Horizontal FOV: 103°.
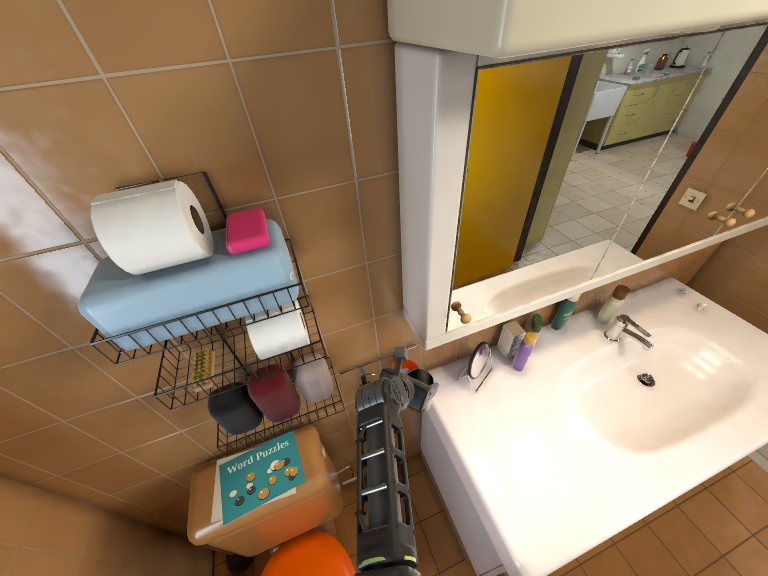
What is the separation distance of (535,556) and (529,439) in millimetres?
283

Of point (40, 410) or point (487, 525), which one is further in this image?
point (487, 525)

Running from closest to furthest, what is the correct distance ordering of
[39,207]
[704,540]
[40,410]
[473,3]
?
[473,3] < [39,207] < [40,410] < [704,540]

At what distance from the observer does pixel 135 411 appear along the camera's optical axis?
75.1 cm

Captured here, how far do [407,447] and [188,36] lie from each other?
68.14 inches

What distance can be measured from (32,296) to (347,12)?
2.185ft

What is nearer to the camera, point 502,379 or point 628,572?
point 502,379

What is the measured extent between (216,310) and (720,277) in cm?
206.2

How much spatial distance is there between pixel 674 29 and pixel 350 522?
1948mm

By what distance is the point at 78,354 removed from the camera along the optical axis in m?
0.60

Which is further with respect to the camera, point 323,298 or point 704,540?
point 704,540

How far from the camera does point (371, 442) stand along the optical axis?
47.2 cm

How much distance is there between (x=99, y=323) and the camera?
1.390 ft

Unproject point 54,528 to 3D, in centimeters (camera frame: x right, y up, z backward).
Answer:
(-87.5, -63.9, -80.9)

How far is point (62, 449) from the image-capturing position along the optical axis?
2.441ft

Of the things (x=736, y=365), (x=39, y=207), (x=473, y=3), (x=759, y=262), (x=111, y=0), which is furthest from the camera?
(x=759, y=262)

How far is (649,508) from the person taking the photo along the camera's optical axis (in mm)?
803

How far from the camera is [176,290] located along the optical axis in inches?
17.06

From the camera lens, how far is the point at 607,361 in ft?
3.86

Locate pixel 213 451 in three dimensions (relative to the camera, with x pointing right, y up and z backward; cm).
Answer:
(-55.0, -52.7, -98.3)

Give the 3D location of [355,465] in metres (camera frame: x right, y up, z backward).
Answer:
(-0.141, -0.879, -1.510)

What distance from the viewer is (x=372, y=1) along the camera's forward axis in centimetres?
42.2

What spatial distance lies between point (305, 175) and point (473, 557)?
5.180ft
